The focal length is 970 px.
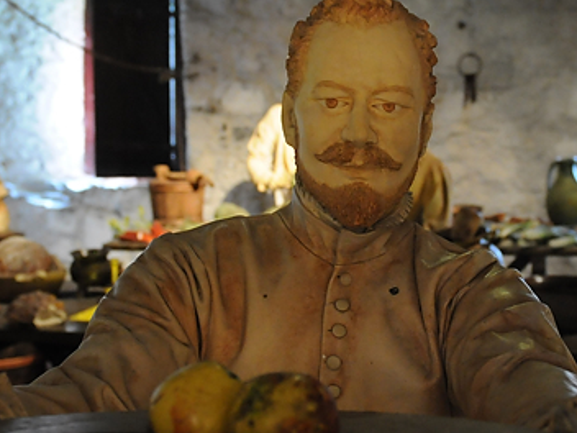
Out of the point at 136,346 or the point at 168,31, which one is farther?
the point at 168,31

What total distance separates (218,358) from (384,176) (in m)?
0.38

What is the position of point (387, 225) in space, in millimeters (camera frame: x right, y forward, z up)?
(163, 1591, -15)

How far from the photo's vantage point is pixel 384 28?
1.53 m

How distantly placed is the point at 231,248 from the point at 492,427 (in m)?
0.67

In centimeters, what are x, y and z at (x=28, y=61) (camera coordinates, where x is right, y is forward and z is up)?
(-196, 745, 118)

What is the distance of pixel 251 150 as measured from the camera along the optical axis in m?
5.80

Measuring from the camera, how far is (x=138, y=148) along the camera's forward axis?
7448 millimetres

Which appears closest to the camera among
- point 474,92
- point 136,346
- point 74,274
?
point 136,346

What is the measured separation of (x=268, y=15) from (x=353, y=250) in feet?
18.2

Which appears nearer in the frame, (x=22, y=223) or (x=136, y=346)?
(x=136, y=346)

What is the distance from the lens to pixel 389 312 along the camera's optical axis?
152 cm

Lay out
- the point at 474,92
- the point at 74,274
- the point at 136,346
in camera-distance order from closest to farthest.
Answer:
the point at 136,346, the point at 74,274, the point at 474,92

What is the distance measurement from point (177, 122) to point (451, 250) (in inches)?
233

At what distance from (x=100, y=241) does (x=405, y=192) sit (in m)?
5.87

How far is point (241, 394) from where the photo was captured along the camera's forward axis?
1010 millimetres

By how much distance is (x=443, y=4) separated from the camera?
6717 millimetres

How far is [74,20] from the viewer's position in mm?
7457

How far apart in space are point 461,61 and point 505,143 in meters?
0.65

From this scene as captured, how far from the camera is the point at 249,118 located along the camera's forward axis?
6.98 metres

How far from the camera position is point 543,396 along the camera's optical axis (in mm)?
1201

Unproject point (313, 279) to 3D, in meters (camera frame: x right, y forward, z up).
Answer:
(0.04, 1.56, -0.10)

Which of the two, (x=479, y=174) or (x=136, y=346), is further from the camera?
(x=479, y=174)
